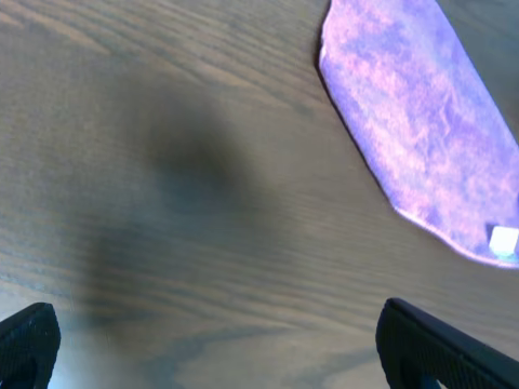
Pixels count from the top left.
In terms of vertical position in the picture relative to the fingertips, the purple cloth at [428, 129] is further up.
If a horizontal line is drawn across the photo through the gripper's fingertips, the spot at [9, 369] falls below it.
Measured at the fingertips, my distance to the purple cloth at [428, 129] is 35.7 centimeters.
